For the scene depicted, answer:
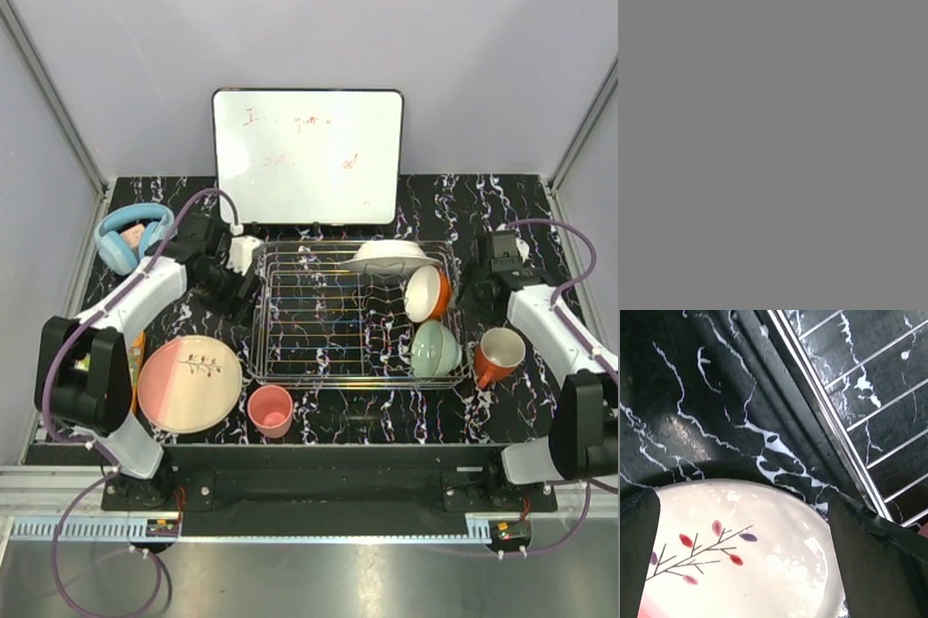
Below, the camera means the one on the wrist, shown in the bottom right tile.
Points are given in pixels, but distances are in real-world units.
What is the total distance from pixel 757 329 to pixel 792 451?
8.1cm

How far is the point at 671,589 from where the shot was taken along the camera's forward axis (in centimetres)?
24.9

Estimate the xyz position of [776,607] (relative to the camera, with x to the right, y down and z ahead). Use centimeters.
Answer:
(0.1, 11.4, 28.0)

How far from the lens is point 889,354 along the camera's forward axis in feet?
0.706

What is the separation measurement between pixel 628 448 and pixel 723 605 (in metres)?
0.143

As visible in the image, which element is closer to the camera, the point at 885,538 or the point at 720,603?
the point at 885,538

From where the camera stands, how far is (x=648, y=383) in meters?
0.190

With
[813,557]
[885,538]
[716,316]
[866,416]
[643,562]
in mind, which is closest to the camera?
[885,538]

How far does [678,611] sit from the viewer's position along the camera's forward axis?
0.853 ft

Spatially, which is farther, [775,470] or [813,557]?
[813,557]

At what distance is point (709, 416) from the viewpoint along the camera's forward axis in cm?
20.6

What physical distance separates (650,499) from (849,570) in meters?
0.078

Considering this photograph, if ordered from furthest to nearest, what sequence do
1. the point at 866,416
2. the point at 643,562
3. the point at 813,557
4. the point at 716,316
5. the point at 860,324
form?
the point at 813,557 > the point at 866,416 > the point at 860,324 > the point at 716,316 > the point at 643,562

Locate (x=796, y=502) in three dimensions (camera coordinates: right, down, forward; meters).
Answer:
(0.015, 0.025, 0.232)

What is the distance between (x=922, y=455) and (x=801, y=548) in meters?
0.110

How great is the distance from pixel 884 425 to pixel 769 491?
0.290ft

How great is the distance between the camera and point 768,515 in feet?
0.780

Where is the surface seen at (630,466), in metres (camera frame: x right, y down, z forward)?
(-0.089, 0.001, 0.208)

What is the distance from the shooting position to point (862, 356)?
0.212 meters

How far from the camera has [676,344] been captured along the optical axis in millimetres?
184

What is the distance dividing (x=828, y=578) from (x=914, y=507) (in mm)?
86

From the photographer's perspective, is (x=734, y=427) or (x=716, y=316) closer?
(x=716, y=316)

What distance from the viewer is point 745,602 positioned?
0.271 meters
